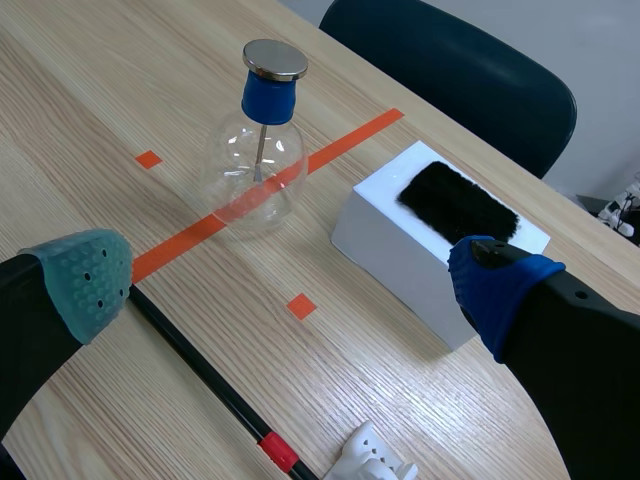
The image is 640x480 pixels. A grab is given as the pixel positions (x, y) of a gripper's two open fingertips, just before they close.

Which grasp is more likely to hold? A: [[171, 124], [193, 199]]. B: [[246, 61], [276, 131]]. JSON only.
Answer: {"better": "B", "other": "misses"}

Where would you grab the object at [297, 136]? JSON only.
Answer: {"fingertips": [[213, 100], [328, 102]]}

